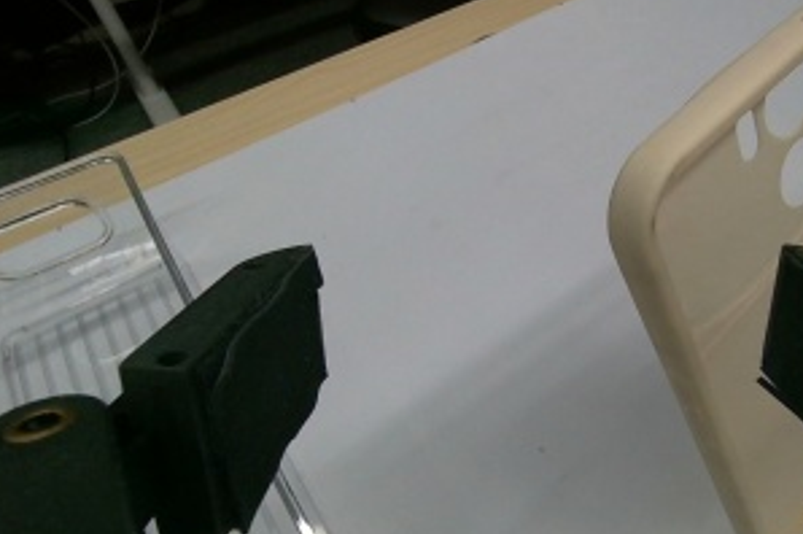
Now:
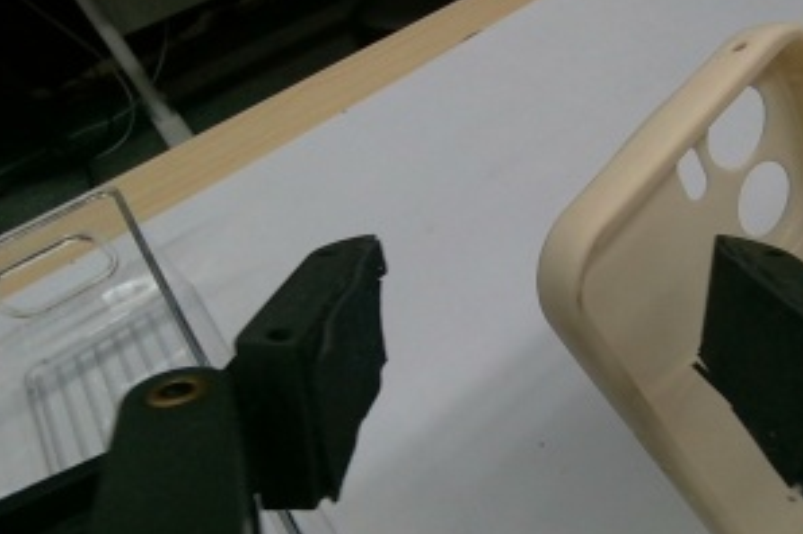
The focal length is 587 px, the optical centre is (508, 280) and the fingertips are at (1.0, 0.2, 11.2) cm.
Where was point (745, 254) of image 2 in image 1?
out of view
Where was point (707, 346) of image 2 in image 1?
[772, 359]
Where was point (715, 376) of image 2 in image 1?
[784, 392]
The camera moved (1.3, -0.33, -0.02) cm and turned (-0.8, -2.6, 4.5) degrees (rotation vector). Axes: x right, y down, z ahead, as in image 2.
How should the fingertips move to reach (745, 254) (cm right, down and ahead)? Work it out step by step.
In image 1: out of view, so can't triangulate
Depth by eye ≈ 9.2 cm
Right of the camera = (x − centre x) × depth / focal length = (745 − 508) × 9.2 / 587 = 3.7 cm
Down from the camera = (y − centre y) × depth / focal length = (254 − 280) × 9.2 / 587 = -0.4 cm
Offset = (right, down, depth) − fingertips = (3.7, -0.4, 9.2) − (1.0, 0.2, 11.2) = (2.7, -0.6, -2.0) cm
Between the fingers? maybe
